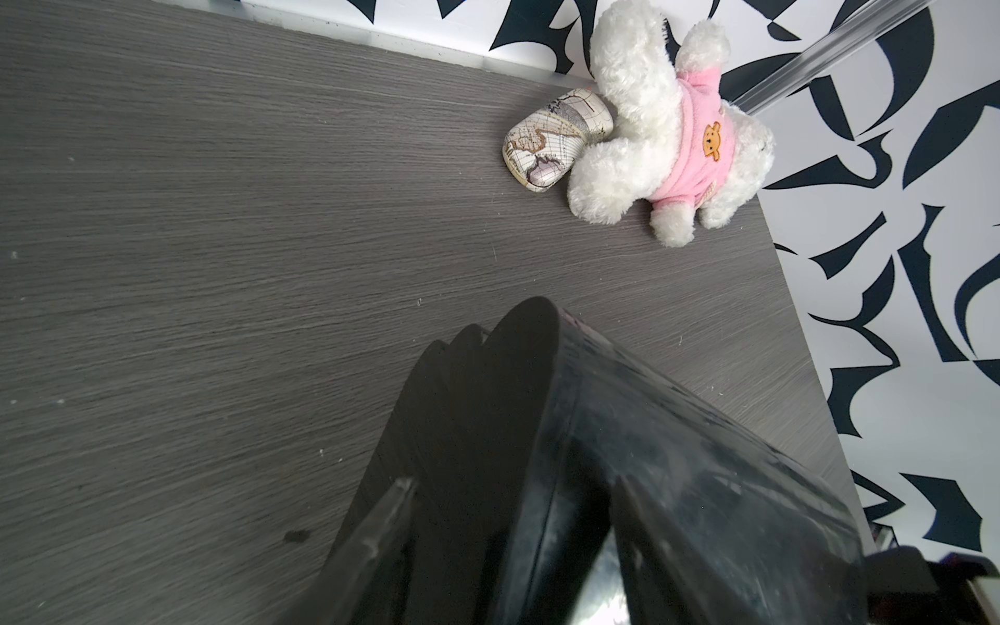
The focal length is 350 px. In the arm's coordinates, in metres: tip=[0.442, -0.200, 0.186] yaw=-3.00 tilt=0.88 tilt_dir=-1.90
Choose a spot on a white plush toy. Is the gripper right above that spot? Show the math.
White plush toy: pixel (689, 152)
Spot straight below the gripper: (509, 498)
Offset right in the picture ~ 0.276 m
Offset up in the picture ~ 0.274 m
Picture right, in the arm's axes = (cos(yaw), sin(yaw)) = (cos(-3.00), sin(-3.00)) = (-0.990, -0.141)
Picture up, in the arm's axes = (-sin(yaw), cos(yaw)) = (0.141, -0.990)
Move = offset right * picture right + offset up * picture up = 0.276 * (-0.990, -0.141) + 0.274 * (0.141, -0.990) = (-0.235, -0.310) m
Goal = tip + move = (0.442, -0.200) + (-0.235, -0.310) = (0.207, -0.510) m
Length of the move = sqrt((-0.235)**2 + (-0.310)**2) = 0.389 m
Lined up (within 0.02 m)? 0.389 >= 0.02, so no
